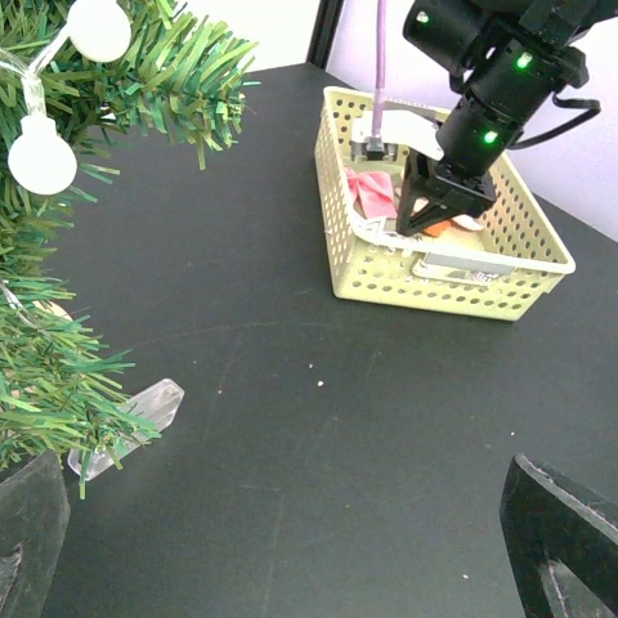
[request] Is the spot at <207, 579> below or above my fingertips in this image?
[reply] below
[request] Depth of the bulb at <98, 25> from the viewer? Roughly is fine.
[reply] ~5 inches
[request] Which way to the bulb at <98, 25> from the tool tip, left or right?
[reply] left
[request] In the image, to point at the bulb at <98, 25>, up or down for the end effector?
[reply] up
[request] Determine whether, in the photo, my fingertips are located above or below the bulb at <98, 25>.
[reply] below
